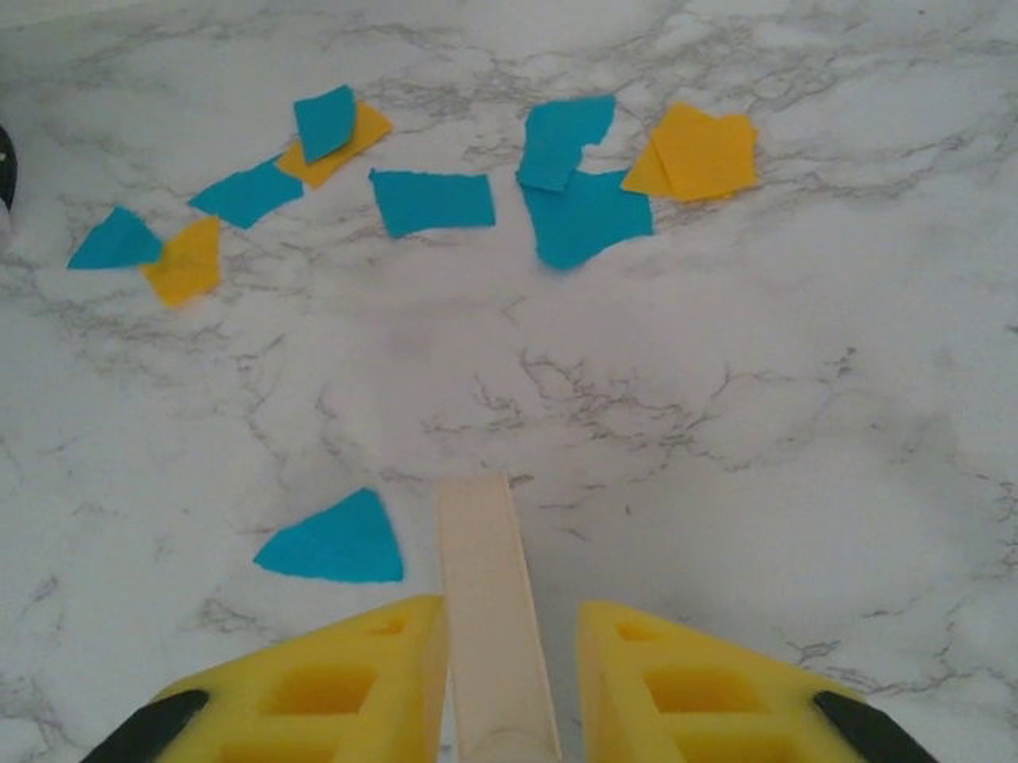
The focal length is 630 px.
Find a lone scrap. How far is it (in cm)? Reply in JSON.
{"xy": [336, 542], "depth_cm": 27.5}
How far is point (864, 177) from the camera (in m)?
0.31
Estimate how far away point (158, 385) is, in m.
0.33
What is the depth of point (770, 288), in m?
0.29
